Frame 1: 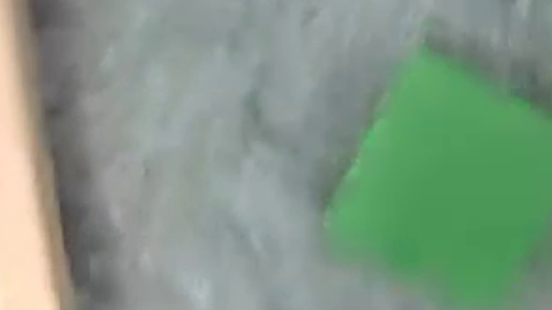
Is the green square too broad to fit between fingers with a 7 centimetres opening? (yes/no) No.
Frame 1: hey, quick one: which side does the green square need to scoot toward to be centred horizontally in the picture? left
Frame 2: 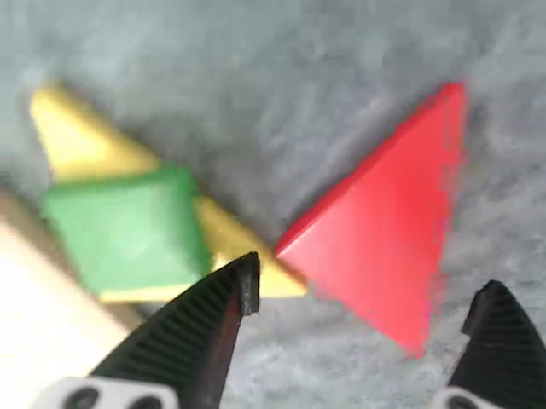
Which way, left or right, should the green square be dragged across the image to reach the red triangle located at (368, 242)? right
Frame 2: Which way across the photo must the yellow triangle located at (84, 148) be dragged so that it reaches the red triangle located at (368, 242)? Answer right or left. right
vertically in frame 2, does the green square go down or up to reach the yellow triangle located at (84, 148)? up
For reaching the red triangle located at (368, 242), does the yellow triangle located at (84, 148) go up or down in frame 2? down
